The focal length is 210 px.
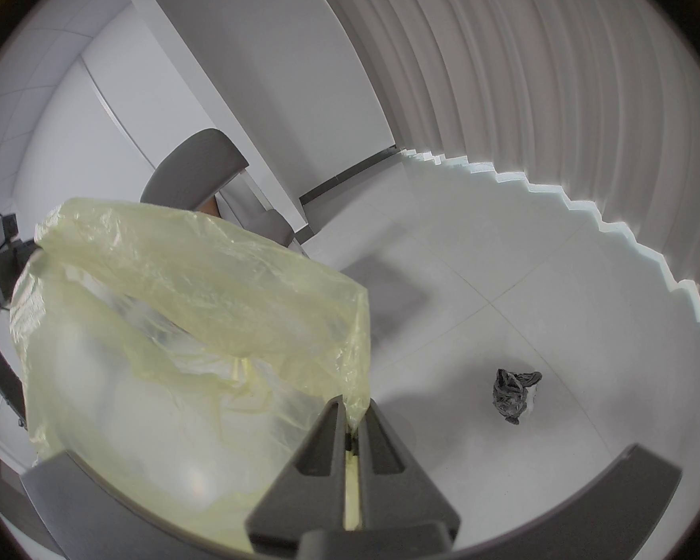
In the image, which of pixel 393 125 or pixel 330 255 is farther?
pixel 393 125

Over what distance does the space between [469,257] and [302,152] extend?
1.665 meters

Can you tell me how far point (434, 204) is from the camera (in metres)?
1.047

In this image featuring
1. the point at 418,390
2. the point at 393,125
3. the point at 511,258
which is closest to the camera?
the point at 418,390

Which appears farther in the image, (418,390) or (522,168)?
(522,168)

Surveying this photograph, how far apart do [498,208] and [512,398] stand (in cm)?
85.3

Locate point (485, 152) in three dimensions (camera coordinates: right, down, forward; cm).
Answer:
(82.2, -78.2, 100.7)

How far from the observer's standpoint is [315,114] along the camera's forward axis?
58.85 inches

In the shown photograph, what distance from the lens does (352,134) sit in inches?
66.15

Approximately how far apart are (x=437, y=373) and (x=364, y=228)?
0.869 metres

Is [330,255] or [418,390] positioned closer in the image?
[418,390]

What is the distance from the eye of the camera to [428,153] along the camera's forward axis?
1.517 meters

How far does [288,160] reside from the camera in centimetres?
167.0

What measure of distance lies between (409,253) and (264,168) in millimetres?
937

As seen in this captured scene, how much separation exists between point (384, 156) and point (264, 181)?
1.340 metres

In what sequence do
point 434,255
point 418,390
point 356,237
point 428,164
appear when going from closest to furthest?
point 418,390
point 434,255
point 356,237
point 428,164

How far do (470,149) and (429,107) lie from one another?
0.425 metres

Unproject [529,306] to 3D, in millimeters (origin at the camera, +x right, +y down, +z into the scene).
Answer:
(540, 74, 495)

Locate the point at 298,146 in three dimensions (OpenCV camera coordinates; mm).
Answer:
(-447, -1185, 1618)

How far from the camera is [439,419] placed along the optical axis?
1.404 ft

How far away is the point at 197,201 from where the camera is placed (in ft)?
1.853

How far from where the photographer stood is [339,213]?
1.462 meters

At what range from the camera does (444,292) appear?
0.672 metres
